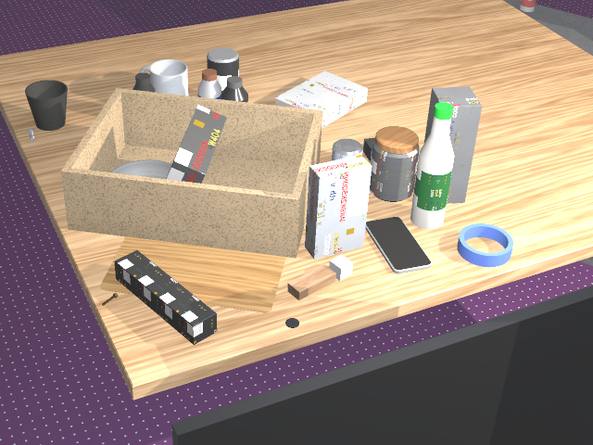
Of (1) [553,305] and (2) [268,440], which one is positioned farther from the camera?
(1) [553,305]

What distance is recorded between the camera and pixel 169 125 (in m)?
1.789

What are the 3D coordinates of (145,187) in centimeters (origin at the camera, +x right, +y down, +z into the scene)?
(-25.0, -5.7, 152.7)

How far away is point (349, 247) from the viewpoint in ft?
5.198

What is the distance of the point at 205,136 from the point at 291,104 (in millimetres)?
374

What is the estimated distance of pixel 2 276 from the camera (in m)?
2.716

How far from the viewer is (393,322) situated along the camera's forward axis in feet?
8.612

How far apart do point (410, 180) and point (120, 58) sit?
81.8cm

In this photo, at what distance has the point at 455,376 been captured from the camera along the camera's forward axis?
4.108ft

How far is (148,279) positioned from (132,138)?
1.520 feet

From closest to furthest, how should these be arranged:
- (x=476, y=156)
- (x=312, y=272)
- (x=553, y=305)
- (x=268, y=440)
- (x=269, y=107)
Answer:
(x=268, y=440) < (x=553, y=305) < (x=312, y=272) < (x=269, y=107) < (x=476, y=156)

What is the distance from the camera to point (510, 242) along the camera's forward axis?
5.202 ft

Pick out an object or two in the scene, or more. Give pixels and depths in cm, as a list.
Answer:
- cube (341, 267): 150.6 cm
- box (166, 297): 141.1 cm

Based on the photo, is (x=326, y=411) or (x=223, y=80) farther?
(x=223, y=80)

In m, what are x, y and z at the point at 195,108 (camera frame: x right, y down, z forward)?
(-0.193, -0.217, 1.758)

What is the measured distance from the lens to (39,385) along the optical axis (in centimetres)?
237.5

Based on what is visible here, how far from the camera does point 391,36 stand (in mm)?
2298

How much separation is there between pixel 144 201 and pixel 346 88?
24.97 inches
